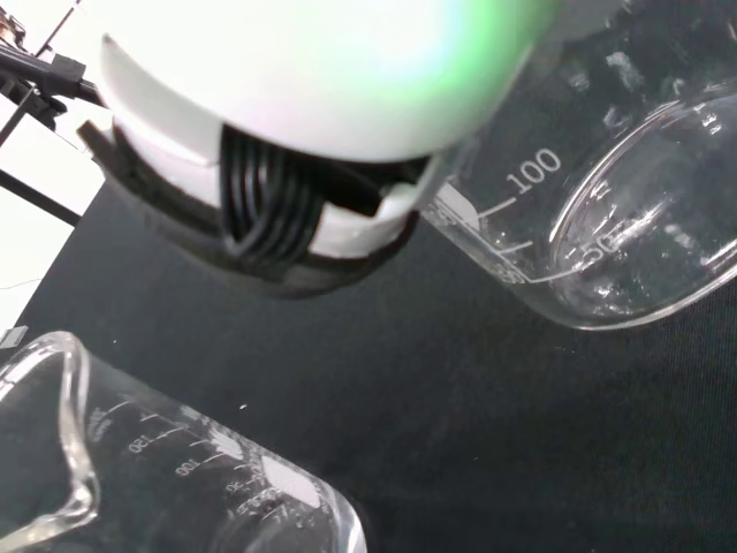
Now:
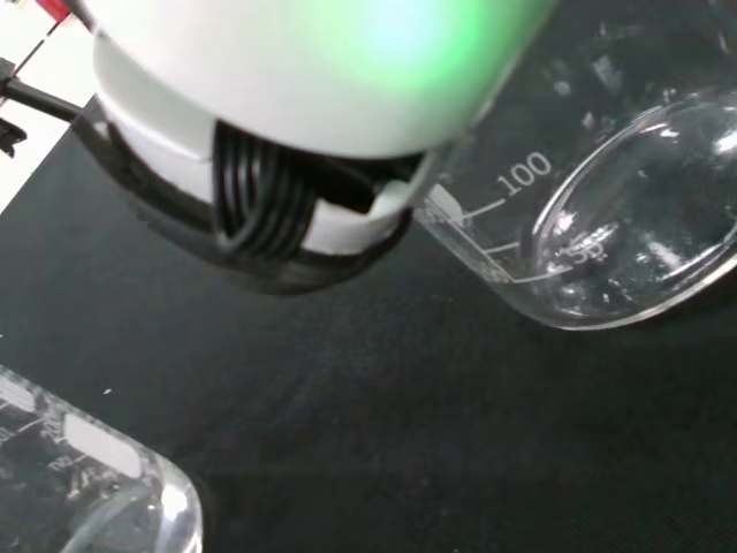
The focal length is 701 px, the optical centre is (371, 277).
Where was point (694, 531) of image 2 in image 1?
out of view
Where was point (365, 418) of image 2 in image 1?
[506, 458]
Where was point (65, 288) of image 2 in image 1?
[174, 298]
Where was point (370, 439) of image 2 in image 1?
[513, 478]
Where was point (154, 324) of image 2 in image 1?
[277, 345]
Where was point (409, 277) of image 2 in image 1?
[532, 326]
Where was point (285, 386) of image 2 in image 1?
[421, 420]
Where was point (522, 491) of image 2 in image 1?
[663, 537]
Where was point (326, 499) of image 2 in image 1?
[479, 528]
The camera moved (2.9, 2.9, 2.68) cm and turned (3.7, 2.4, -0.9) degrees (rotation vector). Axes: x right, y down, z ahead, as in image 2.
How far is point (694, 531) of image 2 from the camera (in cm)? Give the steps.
Match in image 1: out of view, so can't triangulate
Depth by eye ≈ 10.3 cm
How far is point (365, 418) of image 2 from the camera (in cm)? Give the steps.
Match in image 1: (506, 458)
Lens distortion: small
With the camera's turn undone = (506, 458) rotated by (-3.7, -2.4, 0.9) degrees = (475, 508)
Shift in x = 475 - 365 = 110 px
Pixels from centre = 475 - 371 = 104 px
Depth = (focal length * move right - pixels from centre * move ahead) / shift = (701 * 2.9 - 104 * 2.68) / 110 = (2032.9 - 278.72) / 110 = 1754.18 / 110 = 15.9 cm
